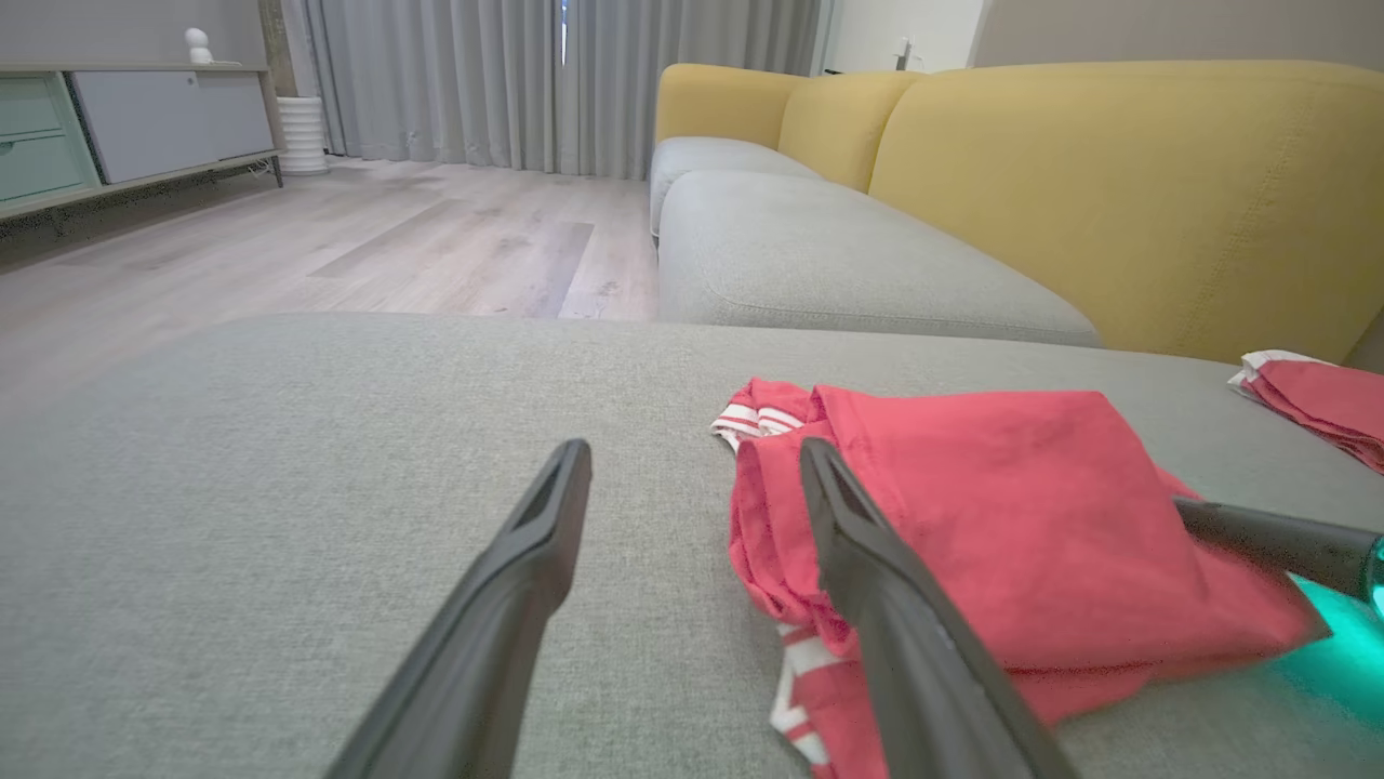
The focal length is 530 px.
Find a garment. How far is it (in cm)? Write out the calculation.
Pixel: (1006, 520)
Endpoints: (961, 394), (1061, 718)
Span in the image = sqrt((1061 - 961)^2 + (718 - 394)^2) = 339 px
True span: about 11.6 cm
Depth = focal length * true span / span in the image = 530 * 11.6 / 339 = 18.1 cm
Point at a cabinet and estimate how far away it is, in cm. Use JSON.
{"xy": [120, 120], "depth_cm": 150.5}
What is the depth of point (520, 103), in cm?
311.7
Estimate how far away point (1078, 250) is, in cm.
76.8
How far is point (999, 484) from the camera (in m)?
0.19
